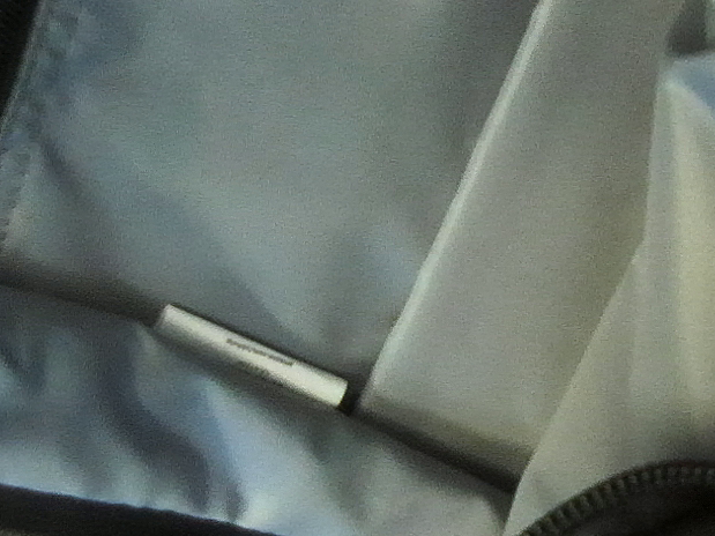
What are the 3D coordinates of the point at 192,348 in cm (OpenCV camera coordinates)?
(-3.9, 1.9, 29.5)

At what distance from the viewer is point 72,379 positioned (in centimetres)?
27.2

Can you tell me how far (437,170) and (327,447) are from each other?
0.072 meters

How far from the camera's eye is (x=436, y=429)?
0.312m

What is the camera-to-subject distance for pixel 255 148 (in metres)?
0.286

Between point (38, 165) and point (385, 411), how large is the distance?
0.101 metres

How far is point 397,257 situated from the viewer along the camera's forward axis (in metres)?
0.300

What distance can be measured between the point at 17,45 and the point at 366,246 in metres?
0.089

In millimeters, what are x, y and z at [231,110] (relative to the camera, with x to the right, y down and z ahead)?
(-28, -35, 282)

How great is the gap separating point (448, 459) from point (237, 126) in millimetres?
102

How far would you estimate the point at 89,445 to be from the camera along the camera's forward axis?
26.5cm

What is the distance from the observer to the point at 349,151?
0.290m

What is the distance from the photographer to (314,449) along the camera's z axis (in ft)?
0.963

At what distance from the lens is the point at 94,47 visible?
0.273 m

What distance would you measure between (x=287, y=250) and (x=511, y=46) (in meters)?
0.072

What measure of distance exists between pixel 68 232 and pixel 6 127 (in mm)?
26

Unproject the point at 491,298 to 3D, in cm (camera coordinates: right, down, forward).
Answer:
(3.4, 0.8, 30.6)

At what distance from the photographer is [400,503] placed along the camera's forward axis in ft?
0.975
